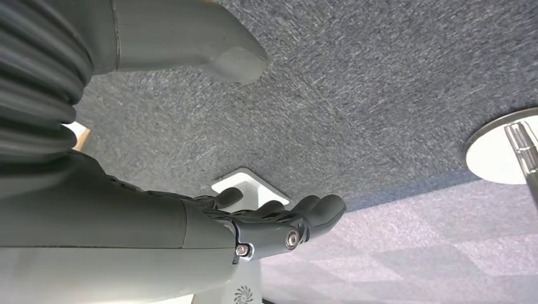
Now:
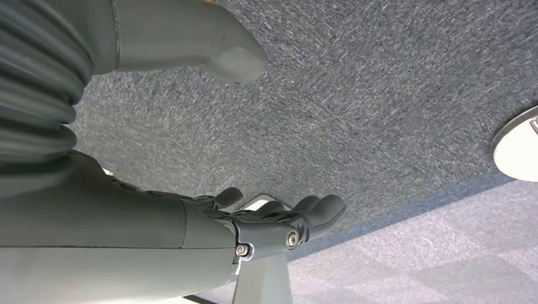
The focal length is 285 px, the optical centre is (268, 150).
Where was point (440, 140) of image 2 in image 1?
[420, 135]
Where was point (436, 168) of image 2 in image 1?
[412, 160]
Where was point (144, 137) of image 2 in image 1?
[126, 97]
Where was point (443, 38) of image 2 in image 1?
[440, 34]
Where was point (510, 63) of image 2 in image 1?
[497, 68]
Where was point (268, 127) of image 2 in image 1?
[255, 101]
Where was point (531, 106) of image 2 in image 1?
[508, 112]
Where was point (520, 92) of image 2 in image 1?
[501, 98]
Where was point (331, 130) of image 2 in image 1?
[318, 112]
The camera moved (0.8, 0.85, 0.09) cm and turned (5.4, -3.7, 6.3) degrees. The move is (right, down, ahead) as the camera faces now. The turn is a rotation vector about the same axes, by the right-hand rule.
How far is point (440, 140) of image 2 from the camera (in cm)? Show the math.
Same point in image 1: (420, 135)
Lens distortion: small
Without the rotation = (420, 135) rotated by (-5.4, 3.7, -6.3) degrees = (443, 144)
Parallax in y = 144 - 140 = 4 px, too small to triangulate
Depth by eye ≈ 93.3 cm
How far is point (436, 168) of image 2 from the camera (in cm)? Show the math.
Same point in image 1: (412, 160)
Lens distortion: small
Without the rotation = (412, 160) rotated by (-5.4, 3.7, -6.3) degrees = (438, 170)
Parallax in x = 438 - 436 = 2 px, too small to triangulate
Depth by eye ≈ 101.7 cm
